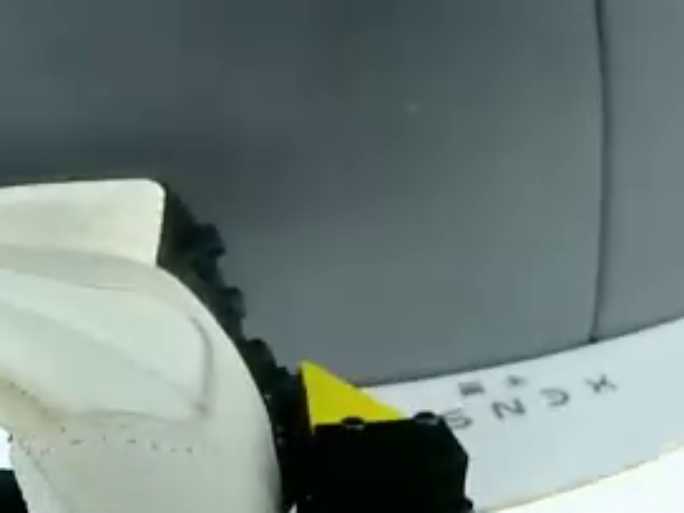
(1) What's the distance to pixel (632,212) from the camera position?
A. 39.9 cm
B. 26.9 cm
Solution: B
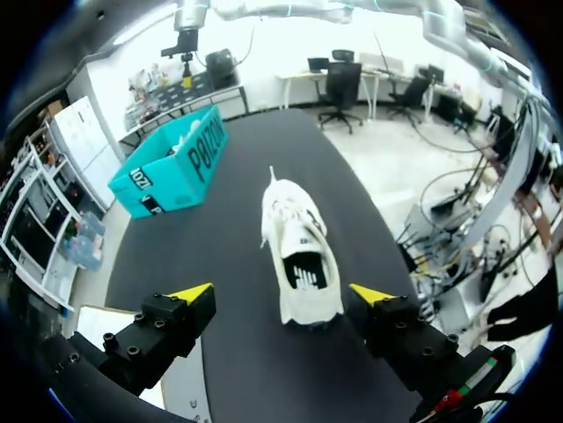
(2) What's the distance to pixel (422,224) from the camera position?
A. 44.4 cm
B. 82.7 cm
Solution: B
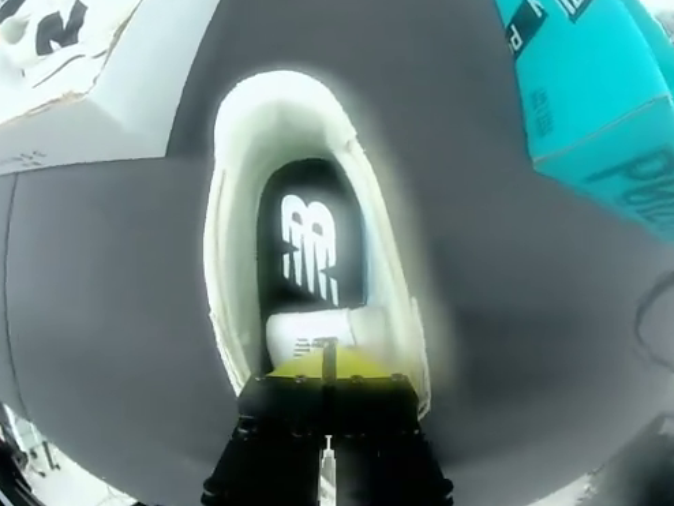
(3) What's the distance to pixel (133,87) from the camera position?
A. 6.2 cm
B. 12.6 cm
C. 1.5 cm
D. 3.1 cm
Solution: B
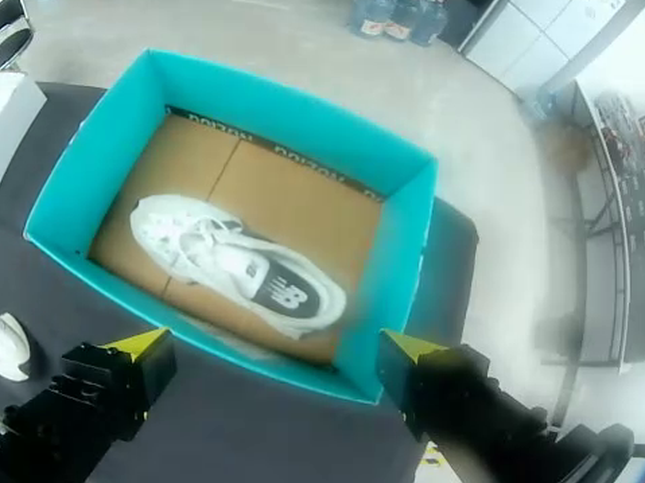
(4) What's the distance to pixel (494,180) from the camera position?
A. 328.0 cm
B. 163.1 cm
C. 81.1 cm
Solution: B
